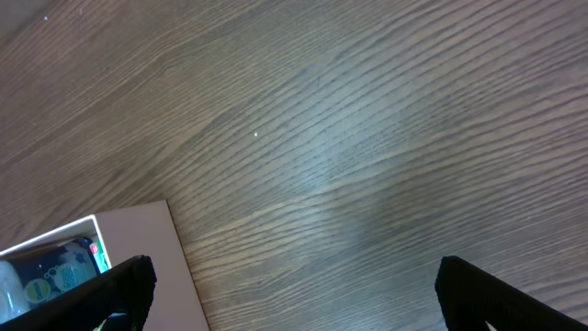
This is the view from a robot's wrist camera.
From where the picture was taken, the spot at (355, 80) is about 30.8 centimeters away.
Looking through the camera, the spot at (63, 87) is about 40.1 centimeters away.
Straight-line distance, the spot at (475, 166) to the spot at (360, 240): 13.2 centimeters.
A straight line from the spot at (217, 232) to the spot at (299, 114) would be 16.6 centimeters long.
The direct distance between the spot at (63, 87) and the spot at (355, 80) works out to 38.7 centimeters.
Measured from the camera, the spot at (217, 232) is 34.7 centimeters away.
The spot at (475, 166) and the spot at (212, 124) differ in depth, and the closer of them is the spot at (475, 166).
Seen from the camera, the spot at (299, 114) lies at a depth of 32.2 centimeters.
